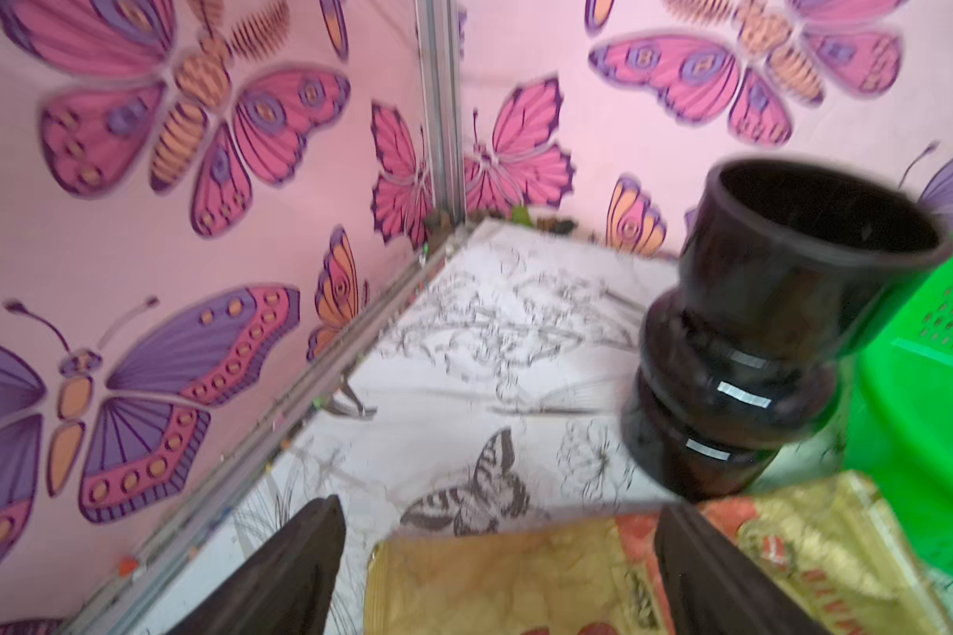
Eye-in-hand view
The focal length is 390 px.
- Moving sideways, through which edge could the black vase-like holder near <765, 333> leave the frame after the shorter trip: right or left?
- Right.
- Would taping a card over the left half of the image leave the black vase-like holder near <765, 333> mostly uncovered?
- Yes.
